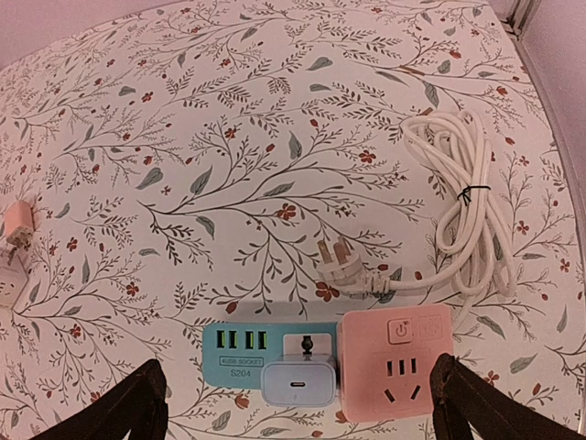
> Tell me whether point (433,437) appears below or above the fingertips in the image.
Below
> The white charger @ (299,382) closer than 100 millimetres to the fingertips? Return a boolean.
True
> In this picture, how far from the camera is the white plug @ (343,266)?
219 millimetres
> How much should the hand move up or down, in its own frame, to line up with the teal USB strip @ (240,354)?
Down: 87 millimetres
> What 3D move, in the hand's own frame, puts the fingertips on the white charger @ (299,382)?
Right: 2 millimetres, down: 63 millimetres, forward: 43 millimetres
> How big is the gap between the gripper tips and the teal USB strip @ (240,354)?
127 millimetres
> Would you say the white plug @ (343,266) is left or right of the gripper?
Right
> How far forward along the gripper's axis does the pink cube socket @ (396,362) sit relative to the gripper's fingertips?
33 millimetres
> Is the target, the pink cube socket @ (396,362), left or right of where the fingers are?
Right
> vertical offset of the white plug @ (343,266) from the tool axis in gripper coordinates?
Down: 36 millimetres
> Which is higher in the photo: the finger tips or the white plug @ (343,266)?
The white plug @ (343,266)
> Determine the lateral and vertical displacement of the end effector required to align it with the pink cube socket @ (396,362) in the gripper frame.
Right: 50 millimetres, down: 36 millimetres
